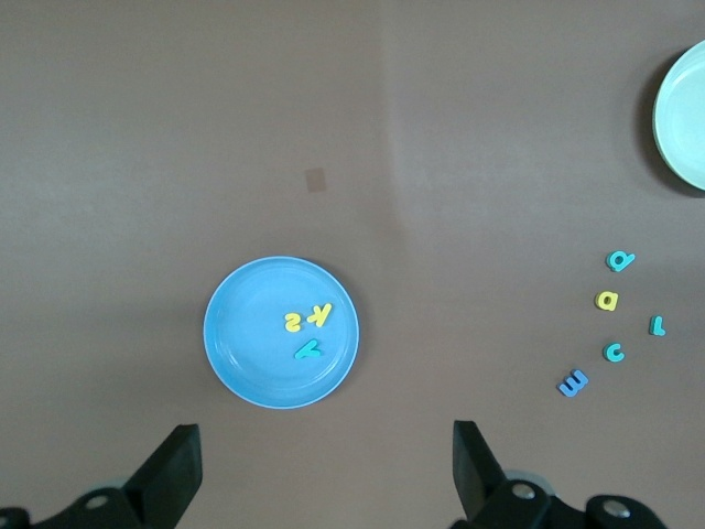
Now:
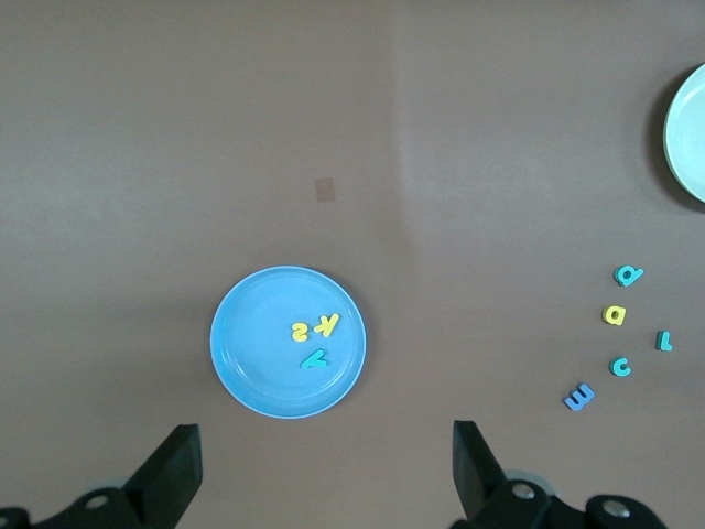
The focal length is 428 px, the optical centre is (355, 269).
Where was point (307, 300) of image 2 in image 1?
[300, 290]
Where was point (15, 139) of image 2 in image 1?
[5, 134]
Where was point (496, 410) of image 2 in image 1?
[490, 398]
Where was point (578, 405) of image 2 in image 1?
[572, 391]
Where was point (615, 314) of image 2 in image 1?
[607, 300]
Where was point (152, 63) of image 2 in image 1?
[141, 56]
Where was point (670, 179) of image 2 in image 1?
[660, 163]
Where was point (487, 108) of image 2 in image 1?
[476, 96]
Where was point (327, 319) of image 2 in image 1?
[320, 308]
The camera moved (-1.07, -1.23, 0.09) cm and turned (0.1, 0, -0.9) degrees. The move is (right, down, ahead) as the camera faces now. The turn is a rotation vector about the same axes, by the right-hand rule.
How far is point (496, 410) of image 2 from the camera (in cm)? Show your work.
Same point in image 1: (490, 398)
Lens distortion: small
Without the rotation = (490, 398) rotated by (-0.1, 0, 0.9) degrees = (488, 401)
Parallax in y = 401 - 410 = -9 px, too small to triangulate
Depth by eye ≈ 57.9 cm
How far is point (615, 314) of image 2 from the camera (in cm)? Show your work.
Same point in image 1: (607, 300)
Lens distortion: small
Without the rotation = (607, 300) rotated by (-0.1, 0, 0.9) degrees = (607, 305)
Parallax in y = 305 - 314 = -9 px, too small to triangulate
Depth by eye ≈ 56.8 cm
